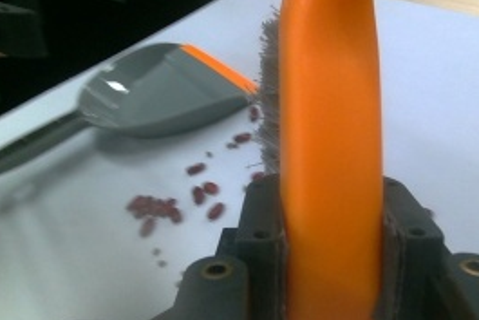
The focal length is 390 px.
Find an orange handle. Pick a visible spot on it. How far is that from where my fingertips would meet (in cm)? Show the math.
Where the fingertips would meet: pixel (317, 204), depth ≈ 11.2 cm
Orange handle: pixel (331, 169), depth ≈ 7.8 cm
Forward = object depth - fingertip depth = 7.8 - 11.2 = -3.4 cm
Right of the fingertips ≈ 0.0 cm
Down from the fingertips ≈ -0.9 cm
Total distance = √(forward² + right² + down²) = √((-3.4)² + 0.0² + (-0.9)²) = 3.5 cm
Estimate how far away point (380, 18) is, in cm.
41.6
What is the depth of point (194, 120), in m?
0.349
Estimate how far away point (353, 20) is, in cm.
7.2
